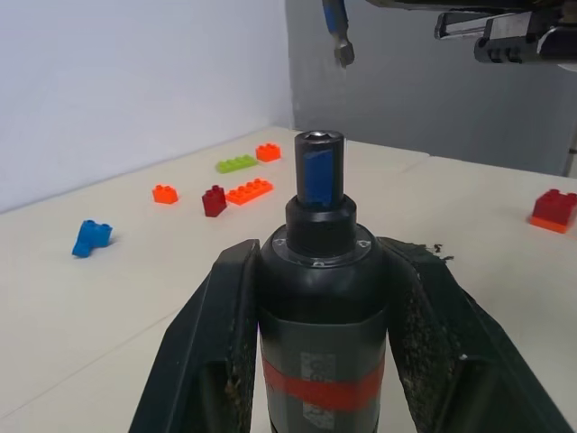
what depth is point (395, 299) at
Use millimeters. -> 82
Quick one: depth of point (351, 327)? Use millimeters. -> 78
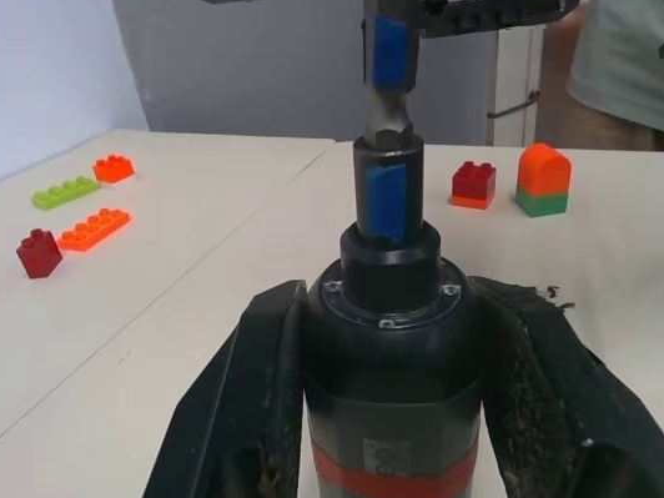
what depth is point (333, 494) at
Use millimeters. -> 95
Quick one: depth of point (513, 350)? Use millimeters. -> 72
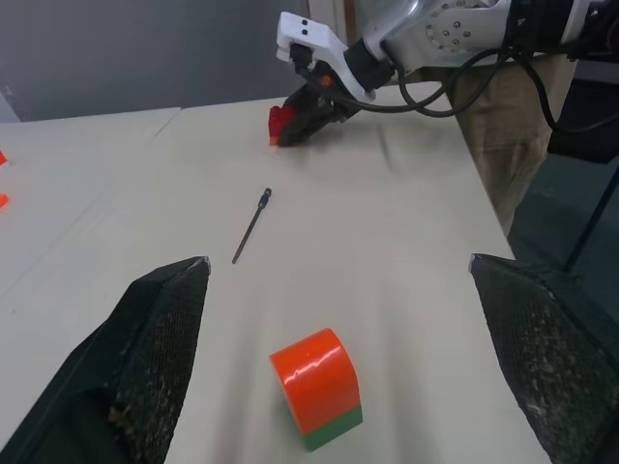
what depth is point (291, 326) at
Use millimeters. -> 244
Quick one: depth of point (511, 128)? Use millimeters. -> 683
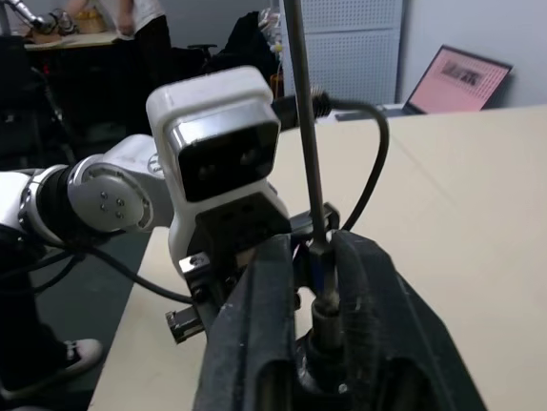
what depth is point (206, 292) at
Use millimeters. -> 160
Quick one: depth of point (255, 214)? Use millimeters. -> 172
